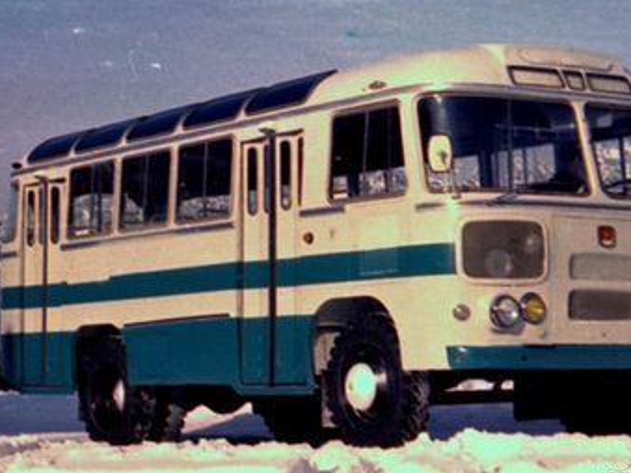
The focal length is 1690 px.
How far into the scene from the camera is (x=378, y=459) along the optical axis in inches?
414

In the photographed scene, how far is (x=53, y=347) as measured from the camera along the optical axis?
18.0 metres

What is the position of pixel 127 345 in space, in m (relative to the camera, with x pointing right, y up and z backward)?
(-1.84, -1.07, -16.58)

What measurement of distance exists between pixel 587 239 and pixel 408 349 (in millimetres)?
1645

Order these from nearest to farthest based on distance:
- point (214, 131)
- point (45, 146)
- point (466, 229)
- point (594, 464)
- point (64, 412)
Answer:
point (594, 464) < point (466, 229) < point (214, 131) < point (45, 146) < point (64, 412)

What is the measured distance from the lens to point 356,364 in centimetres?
1346

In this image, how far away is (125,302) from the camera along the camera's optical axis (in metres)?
16.7

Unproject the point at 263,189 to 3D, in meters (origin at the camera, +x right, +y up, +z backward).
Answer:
(-0.45, 0.41, -14.67)

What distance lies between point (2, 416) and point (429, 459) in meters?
14.8

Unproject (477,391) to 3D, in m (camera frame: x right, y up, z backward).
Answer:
(1.32, -1.27, -13.74)

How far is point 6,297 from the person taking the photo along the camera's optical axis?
19031mm

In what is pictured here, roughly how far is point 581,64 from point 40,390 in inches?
292

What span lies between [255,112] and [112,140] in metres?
2.83

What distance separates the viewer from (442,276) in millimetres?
12577

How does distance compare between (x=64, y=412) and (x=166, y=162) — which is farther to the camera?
(x=64, y=412)

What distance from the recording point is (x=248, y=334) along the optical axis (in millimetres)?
14753

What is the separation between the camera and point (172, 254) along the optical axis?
15.9 m

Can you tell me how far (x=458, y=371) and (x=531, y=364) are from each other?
0.75 m

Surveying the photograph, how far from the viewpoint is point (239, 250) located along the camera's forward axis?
1491cm

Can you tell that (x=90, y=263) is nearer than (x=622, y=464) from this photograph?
No

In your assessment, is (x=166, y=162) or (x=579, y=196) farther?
(x=166, y=162)

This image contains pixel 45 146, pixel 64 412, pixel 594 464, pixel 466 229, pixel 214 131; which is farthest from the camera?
pixel 64 412

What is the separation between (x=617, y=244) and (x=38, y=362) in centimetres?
745
